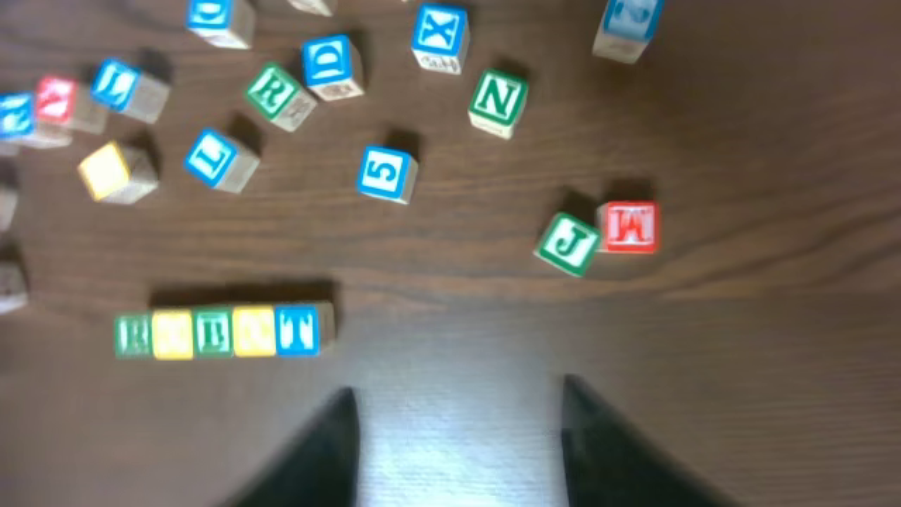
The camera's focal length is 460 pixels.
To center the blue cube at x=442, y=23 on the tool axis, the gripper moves 0.4 cm to the left and 8.3 cm up.
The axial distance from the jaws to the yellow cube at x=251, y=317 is 18.5 cm.
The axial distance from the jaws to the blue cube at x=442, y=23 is 24.9 cm.
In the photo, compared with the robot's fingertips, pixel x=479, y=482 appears lower.
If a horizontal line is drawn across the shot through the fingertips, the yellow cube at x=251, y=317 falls above it.
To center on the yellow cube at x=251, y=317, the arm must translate left.
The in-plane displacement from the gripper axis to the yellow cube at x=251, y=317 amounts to 13.1 cm to the left and 9.5 cm down.
